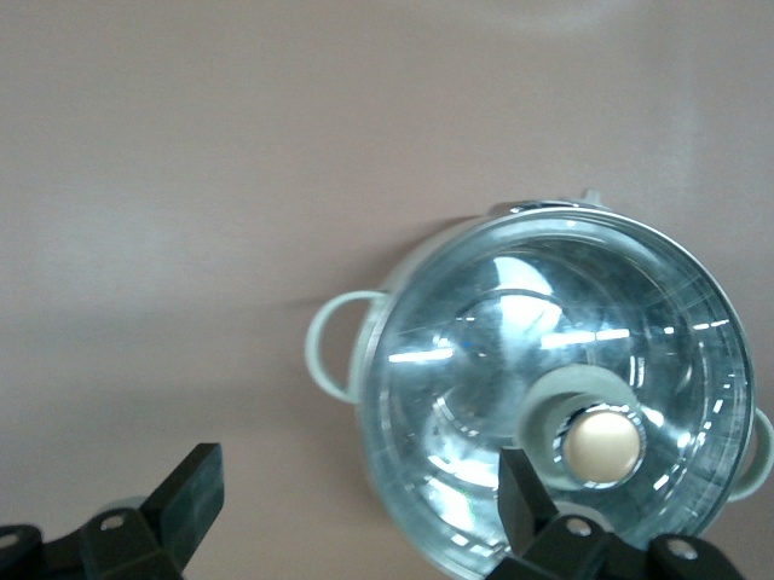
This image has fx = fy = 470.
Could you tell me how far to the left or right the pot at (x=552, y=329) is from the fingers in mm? 138 mm to the right, more or less.
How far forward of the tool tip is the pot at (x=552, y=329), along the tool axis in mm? Around 210 mm to go.
